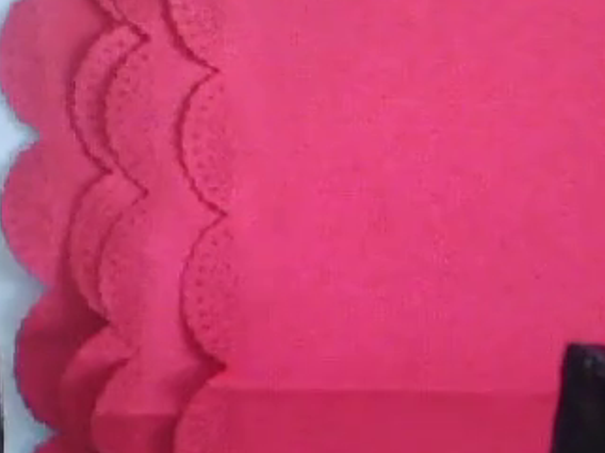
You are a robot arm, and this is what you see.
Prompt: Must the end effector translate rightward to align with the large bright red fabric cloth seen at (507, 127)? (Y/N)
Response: Y

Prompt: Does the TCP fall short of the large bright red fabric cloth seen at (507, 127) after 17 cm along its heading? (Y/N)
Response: N

